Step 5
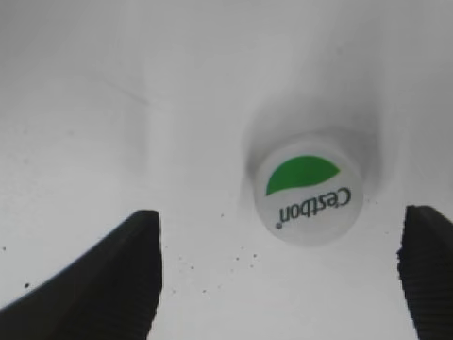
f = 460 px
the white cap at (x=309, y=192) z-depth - 12 cm
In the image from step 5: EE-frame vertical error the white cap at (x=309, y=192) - 1 cm up
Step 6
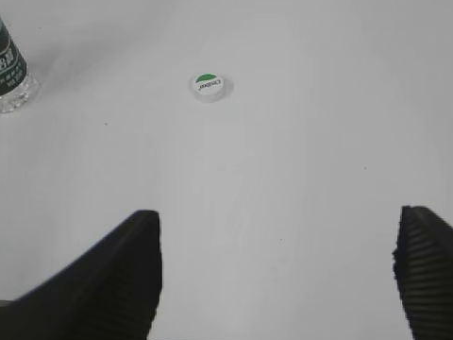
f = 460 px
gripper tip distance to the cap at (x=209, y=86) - 35 cm
